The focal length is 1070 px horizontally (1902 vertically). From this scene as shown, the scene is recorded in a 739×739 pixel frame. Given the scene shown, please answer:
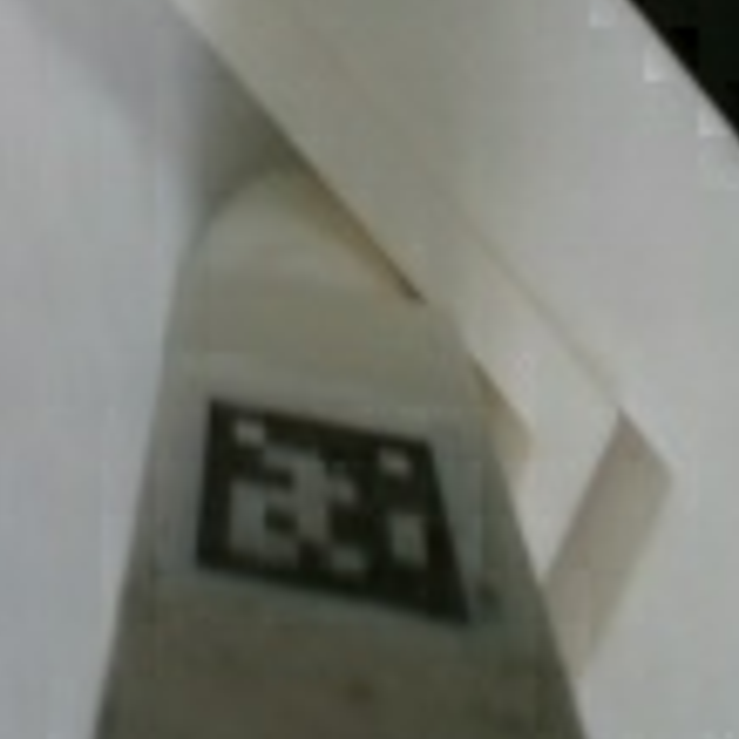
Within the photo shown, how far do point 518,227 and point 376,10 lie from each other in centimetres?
2.1

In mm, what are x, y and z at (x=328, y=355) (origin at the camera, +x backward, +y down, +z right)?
(-106, -1, -4)

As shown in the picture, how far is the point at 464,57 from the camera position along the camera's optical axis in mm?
113

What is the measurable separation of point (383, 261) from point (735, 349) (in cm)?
3.9

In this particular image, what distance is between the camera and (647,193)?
0.118m

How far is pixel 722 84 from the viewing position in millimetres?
145

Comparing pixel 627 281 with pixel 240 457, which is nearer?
pixel 240 457

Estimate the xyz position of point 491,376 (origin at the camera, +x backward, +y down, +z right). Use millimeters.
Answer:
(-120, 0, 13)

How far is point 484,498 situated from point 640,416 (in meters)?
0.037

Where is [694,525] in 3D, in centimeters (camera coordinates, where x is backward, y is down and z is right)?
(-12.6, 1.0, 3.7)

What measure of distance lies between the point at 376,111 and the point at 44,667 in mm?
70

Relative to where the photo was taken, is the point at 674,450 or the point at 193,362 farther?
the point at 674,450

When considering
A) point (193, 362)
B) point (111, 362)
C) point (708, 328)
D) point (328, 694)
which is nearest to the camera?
point (328, 694)

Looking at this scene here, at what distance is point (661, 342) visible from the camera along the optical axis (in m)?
0.121

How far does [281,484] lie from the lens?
86 millimetres

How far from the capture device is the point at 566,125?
0.378ft

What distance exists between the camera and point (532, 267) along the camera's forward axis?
4.64 inches

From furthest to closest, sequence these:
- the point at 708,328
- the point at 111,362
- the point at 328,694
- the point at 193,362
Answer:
the point at 111,362 > the point at 708,328 > the point at 193,362 > the point at 328,694

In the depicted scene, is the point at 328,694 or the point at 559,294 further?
the point at 559,294

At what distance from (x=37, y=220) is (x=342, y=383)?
0.185ft

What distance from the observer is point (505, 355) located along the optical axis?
0.392 feet

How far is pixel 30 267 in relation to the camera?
13.9 cm

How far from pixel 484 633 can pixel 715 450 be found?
0.056 metres
